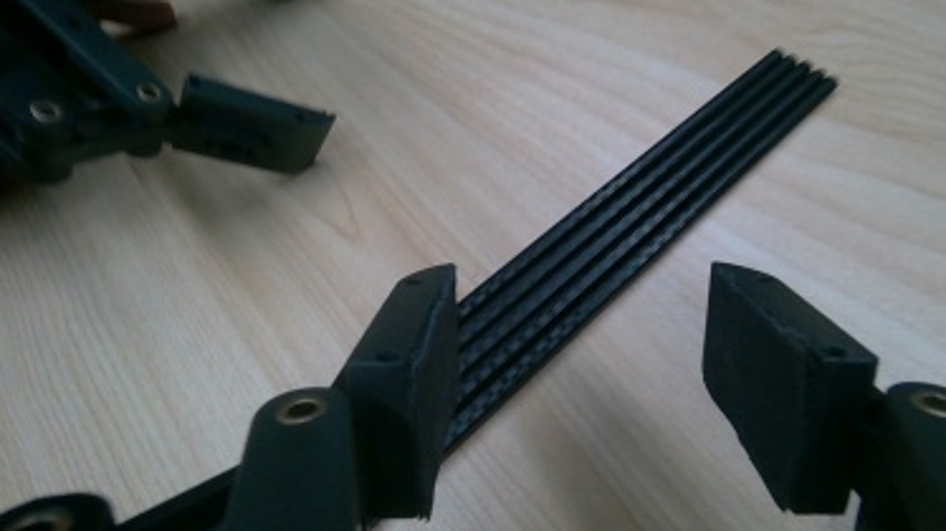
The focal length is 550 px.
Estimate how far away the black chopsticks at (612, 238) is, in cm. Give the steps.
Real size ≈ 2.7 cm
Edge pixels: (580, 204), (644, 272)
Size in pixels = √((644 - 580)² + (272 - 204)²) = 93 px
Distance from the camera = focal length · real size / size in pixels = 550 · 2.7 / 93 = 16.0 cm
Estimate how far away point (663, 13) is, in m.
0.190
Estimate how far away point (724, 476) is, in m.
0.121
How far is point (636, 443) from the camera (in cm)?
12.7
